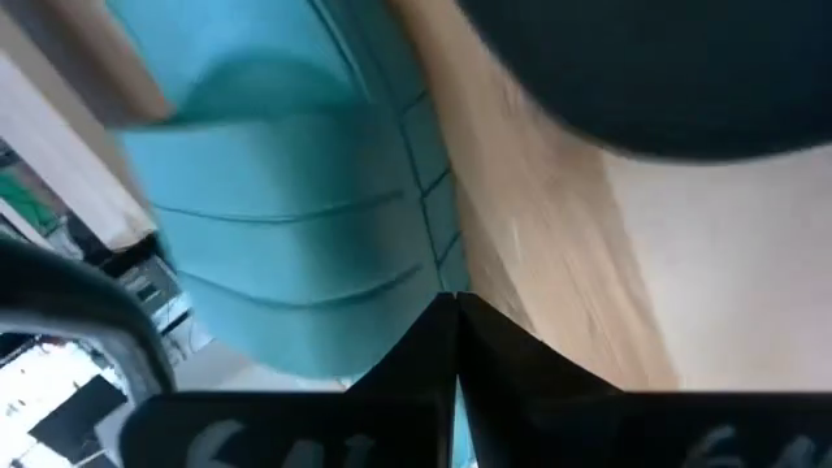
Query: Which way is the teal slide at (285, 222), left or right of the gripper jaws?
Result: Left.
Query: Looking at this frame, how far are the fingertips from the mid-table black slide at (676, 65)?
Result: 7.1cm.
